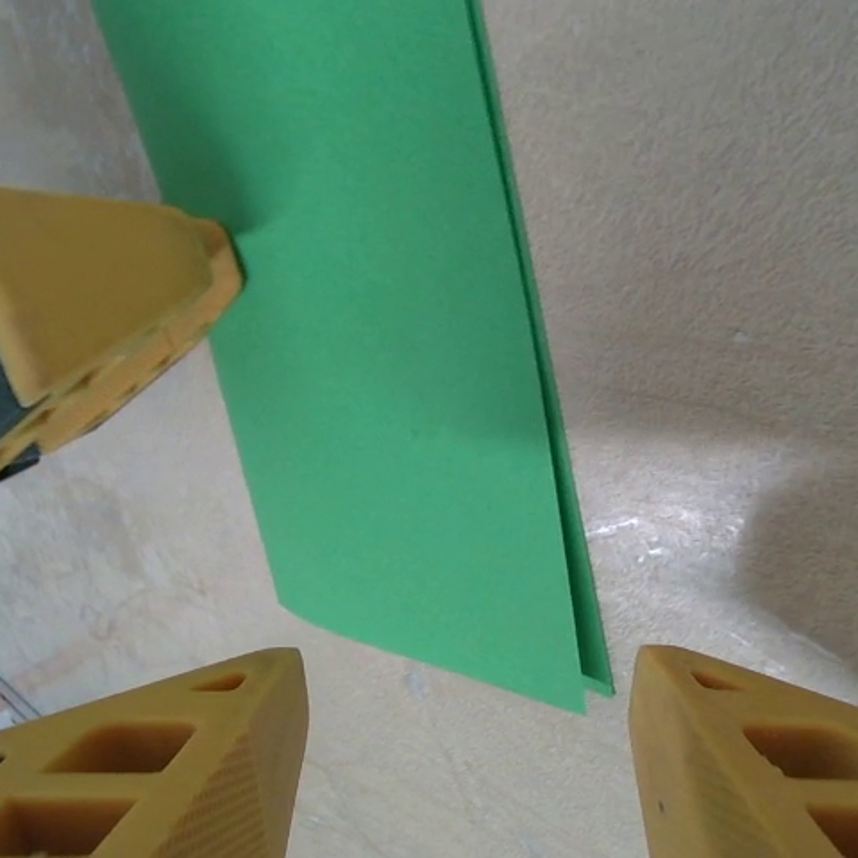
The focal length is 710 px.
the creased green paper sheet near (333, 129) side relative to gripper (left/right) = left
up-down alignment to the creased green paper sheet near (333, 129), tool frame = 2.5 in up
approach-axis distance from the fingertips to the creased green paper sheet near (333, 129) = 2.4 in
